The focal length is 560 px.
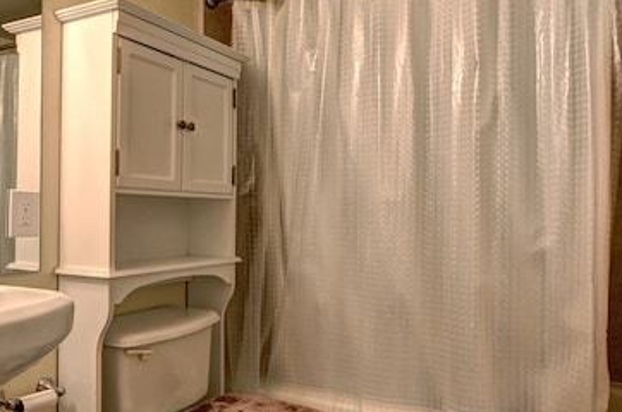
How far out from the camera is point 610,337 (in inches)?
89.3

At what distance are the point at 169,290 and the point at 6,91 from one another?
0.88m

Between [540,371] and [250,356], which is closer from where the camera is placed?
[540,371]

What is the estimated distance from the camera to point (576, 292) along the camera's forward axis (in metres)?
1.58

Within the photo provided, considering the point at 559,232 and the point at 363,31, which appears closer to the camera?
the point at 559,232

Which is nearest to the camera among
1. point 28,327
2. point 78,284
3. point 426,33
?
point 28,327

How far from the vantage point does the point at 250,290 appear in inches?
81.9

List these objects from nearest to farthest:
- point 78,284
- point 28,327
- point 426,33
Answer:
point 28,327
point 78,284
point 426,33

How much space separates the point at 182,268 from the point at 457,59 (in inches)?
41.8

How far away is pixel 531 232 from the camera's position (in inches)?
65.6

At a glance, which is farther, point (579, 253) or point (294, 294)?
point (294, 294)

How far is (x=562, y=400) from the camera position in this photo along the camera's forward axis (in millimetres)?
1589

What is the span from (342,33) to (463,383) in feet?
3.97

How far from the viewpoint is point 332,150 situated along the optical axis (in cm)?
194

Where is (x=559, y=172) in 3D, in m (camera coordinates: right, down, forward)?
(0.69, -0.09, 1.62)

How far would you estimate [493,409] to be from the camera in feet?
5.52

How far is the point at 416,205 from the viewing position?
1811 millimetres

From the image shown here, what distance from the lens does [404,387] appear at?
183cm

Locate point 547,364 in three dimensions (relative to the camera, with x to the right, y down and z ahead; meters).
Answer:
(0.69, 0.47, 1.62)

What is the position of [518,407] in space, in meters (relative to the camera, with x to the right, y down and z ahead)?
(0.63, 0.62, 1.67)

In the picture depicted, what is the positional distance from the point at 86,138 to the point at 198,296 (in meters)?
0.76

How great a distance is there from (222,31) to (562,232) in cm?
152

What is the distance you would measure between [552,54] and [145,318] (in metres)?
1.48
